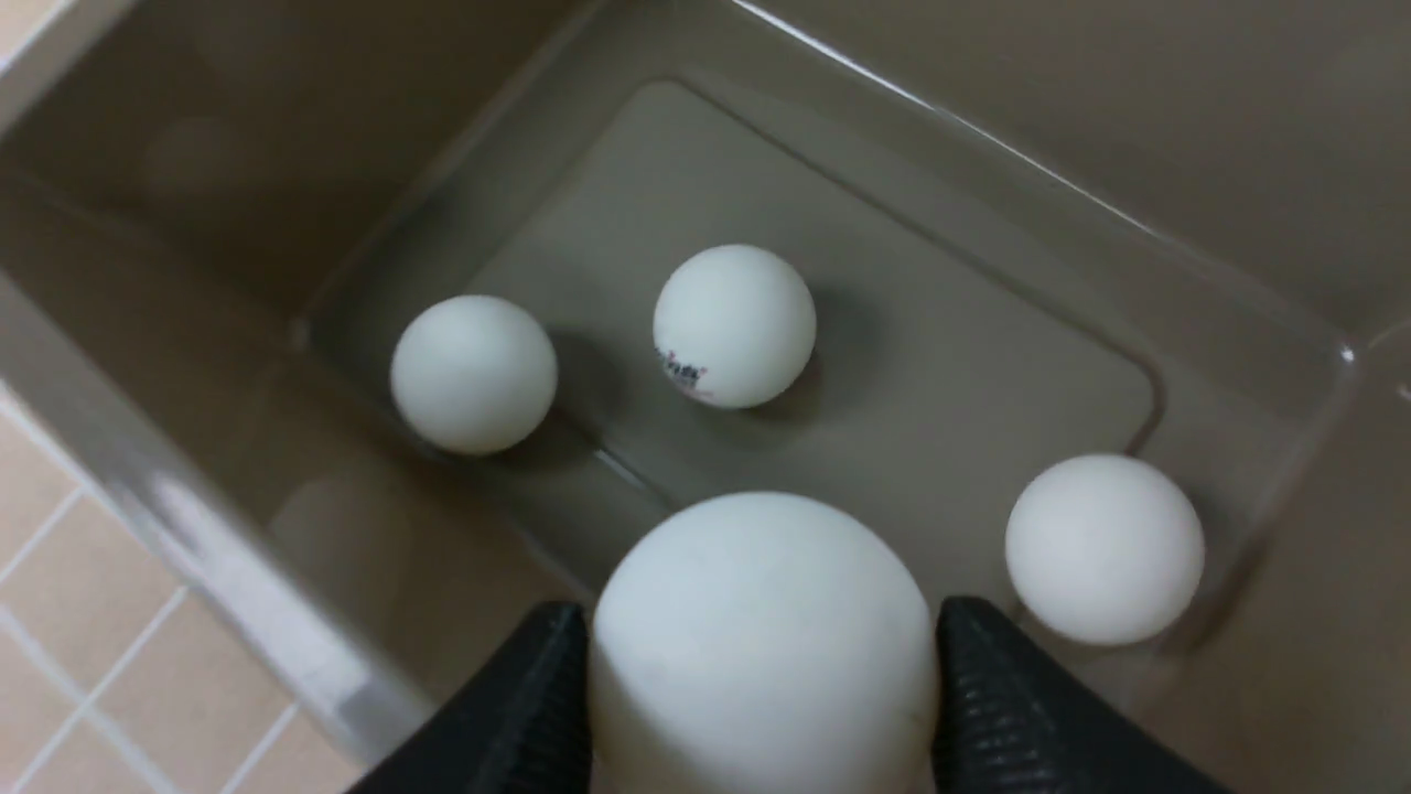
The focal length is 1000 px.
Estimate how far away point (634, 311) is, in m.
0.275
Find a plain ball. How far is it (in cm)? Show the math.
Location: (1105, 542)
Endpoints: (1105, 454), (1105, 644)
Size in the image = 644 - 454 = 190 px
True size: about 4.0 cm
Distance = focal length * true size / size in the image = 1000 * 4.0 / 190 = 21.1 cm
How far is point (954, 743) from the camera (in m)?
0.107
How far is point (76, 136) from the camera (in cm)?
22.5
